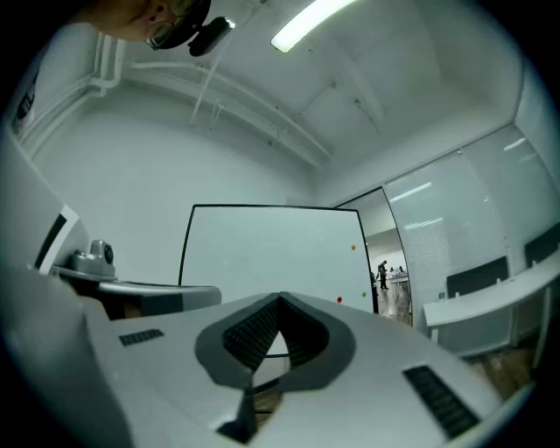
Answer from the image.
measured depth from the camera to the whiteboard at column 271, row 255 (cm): 72.1
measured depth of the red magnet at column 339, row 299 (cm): 66.5
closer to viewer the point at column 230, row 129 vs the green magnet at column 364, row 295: green magnet at column 364, row 295
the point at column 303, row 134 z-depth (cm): 199.4
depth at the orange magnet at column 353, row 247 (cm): 80.0
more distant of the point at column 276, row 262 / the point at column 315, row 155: point at column 315, row 155
